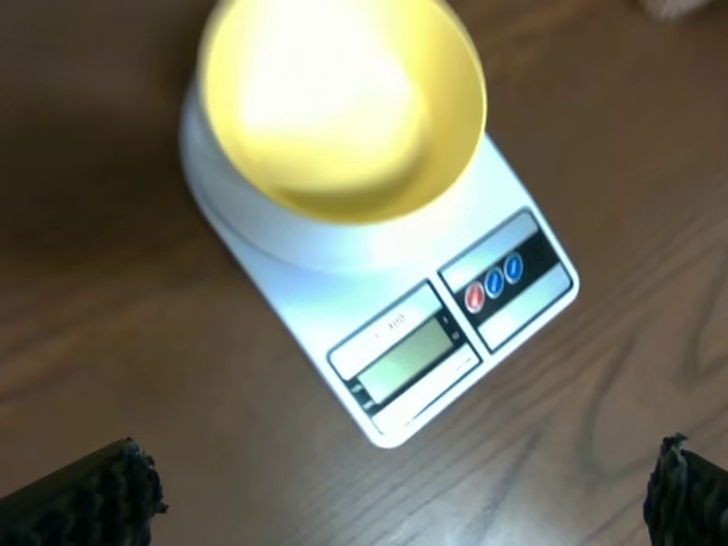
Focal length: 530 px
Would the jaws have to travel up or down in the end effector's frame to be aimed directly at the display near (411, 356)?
down
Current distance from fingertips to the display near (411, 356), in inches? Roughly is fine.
7 in
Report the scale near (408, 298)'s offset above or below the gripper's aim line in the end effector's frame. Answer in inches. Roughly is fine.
down by 2 in
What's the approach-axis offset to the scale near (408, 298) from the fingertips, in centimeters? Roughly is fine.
18 cm
